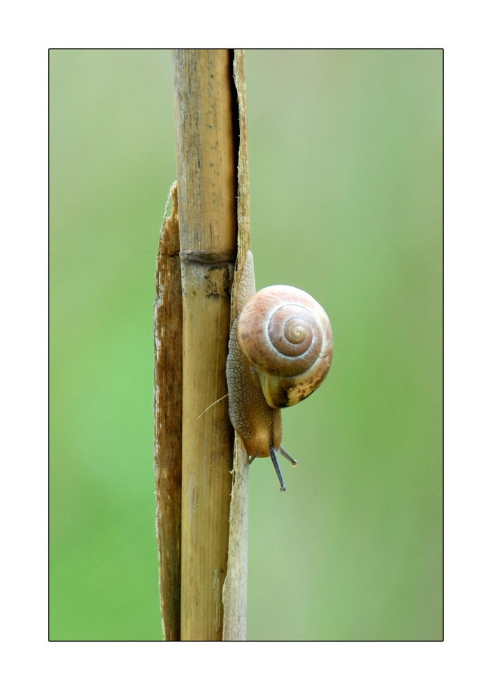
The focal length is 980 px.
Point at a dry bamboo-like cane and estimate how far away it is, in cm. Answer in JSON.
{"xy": [205, 352], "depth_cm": 14.4}
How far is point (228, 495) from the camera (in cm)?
14.4
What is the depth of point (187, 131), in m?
0.14
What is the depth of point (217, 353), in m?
0.14
